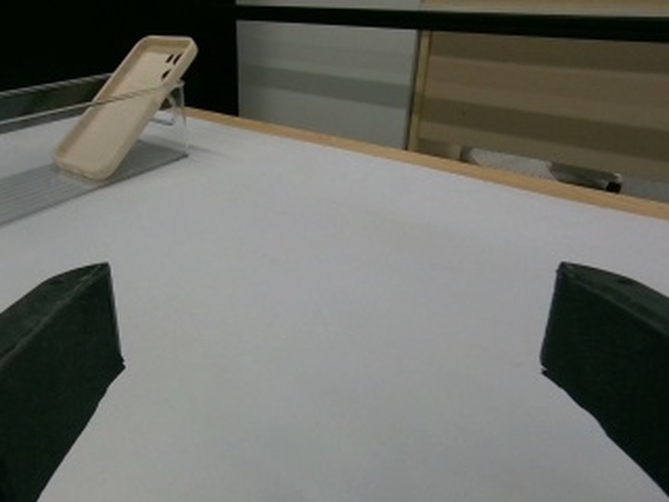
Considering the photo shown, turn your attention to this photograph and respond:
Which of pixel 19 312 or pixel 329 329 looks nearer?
pixel 19 312

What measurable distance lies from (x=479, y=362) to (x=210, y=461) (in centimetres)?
13.1

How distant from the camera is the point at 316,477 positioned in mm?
168

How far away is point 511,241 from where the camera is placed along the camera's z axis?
12.90 inches

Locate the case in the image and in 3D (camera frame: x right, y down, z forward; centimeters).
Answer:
(122, 101), at (-18.8, -13.3, 38.6)

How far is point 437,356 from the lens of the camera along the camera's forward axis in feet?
0.744

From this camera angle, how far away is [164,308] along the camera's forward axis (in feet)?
0.810

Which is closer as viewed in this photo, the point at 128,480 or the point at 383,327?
the point at 128,480

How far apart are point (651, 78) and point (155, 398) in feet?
4.592

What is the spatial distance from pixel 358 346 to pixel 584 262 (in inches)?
6.77

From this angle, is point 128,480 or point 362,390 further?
point 362,390

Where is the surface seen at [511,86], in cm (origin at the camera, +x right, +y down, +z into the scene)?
(50.5, -47.3, 136.0)

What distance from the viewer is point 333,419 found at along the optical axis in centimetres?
19.1

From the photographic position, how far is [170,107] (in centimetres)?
43.2

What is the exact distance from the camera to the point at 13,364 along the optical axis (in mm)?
58

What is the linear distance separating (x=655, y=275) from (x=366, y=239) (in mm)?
177

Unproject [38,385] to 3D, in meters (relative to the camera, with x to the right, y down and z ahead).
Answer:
(-0.044, 0.020, 0.063)

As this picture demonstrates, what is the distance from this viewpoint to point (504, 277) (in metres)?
0.290
